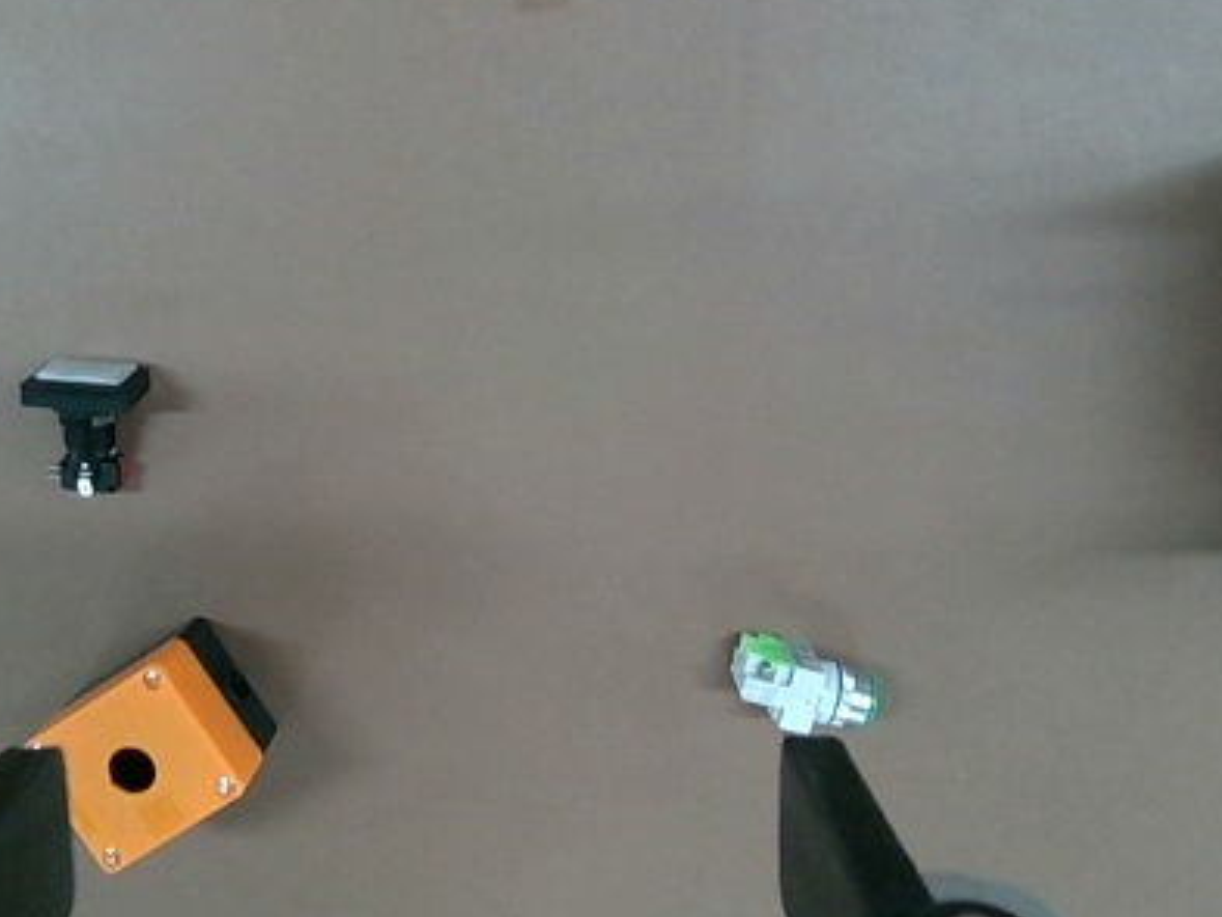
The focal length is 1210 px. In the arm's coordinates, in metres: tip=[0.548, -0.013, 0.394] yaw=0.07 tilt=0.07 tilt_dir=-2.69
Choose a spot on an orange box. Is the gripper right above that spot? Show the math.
Orange box: at (163, 744)
Spot straight below the gripper: (545, 349)
Error right in the image ~ -0.167 m
Error up in the image ~ -0.165 m
Image right, in the arm's axes = (cos(yaw), sin(yaw)) = (cos(0.07), sin(0.07)) = (0.998, 0.070)
Image up, in the arm's axes = (-sin(yaw), cos(yaw)) = (-0.070, 0.998)
Move = error right * image right + error up * image up = -0.167 * (0.998, 0.070) + (-0.165) * (-0.070, 0.998) = (-0.155, -0.176) m
Target = tip + move = (0.548, -0.013) + (-0.155, -0.176) = (0.393, -0.189) m
Length of the move = sqrt((-0.155)**2 + (-0.176)**2) = 0.235 m
Lined up (within 0.02 m)? 0.235 >= 0.02, so no
